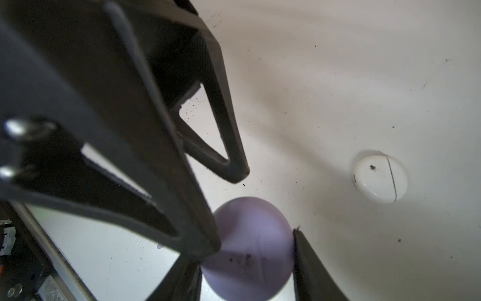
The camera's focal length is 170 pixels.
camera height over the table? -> The camera is at 22.4 centimetres.
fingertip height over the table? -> The drop is 12.0 centimetres.
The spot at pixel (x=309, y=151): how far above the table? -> Its height is 0.0 centimetres.
